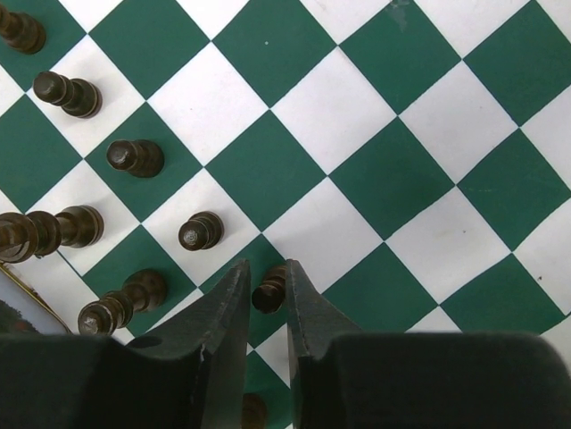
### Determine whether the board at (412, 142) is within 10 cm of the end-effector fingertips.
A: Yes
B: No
A

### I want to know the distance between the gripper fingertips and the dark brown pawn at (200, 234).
2.9 cm.

